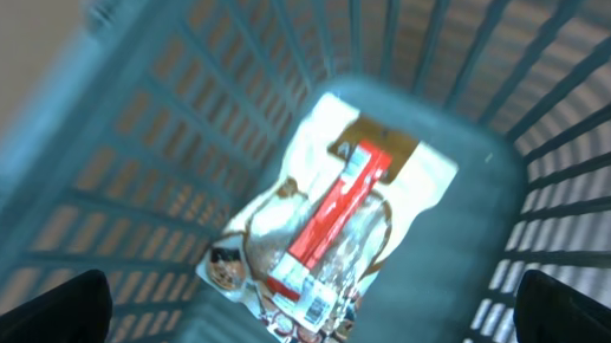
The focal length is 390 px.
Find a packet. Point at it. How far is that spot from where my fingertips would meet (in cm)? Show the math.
Where the fingertips would meet: pixel (302, 291), depth ≈ 9.5 cm
Packet: pixel (293, 261), depth ≈ 34.1 cm
Ahead = object depth - fingertip depth = 34.1 - 9.5 = 24.6 cm
Right of the fingertips ≈ -1.0 cm
Down from the fingertips ≈ 6.0 cm
Distance = sqrt(ahead^2 + right^2 + down^2) = sqrt(24.6^2 + (-1.0)^2 + 6.0^2) = 25.3 cm
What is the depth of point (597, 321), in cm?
6.1
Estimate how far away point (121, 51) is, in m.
0.191
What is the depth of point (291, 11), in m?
0.293
